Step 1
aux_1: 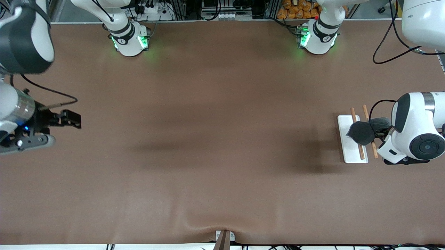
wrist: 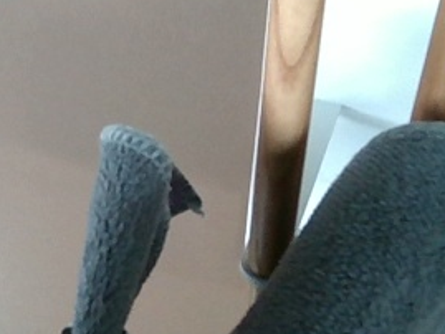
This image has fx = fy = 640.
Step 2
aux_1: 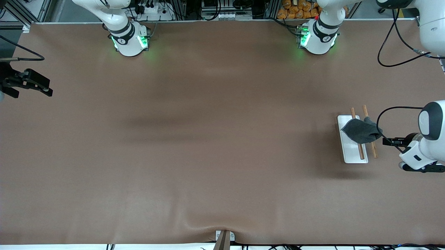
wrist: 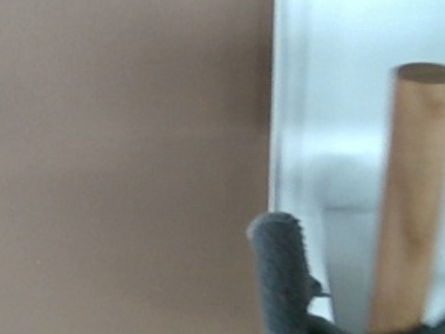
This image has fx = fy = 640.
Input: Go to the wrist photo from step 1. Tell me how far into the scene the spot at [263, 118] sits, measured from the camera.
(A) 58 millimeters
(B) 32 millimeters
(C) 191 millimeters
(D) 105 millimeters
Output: C
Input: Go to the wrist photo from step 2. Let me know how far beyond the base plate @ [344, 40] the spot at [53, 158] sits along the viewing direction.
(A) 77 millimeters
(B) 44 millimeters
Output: B
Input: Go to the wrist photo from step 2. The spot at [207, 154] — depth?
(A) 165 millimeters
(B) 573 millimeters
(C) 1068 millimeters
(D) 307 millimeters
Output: D
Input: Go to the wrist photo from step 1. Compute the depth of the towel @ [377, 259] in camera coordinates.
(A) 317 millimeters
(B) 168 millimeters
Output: B
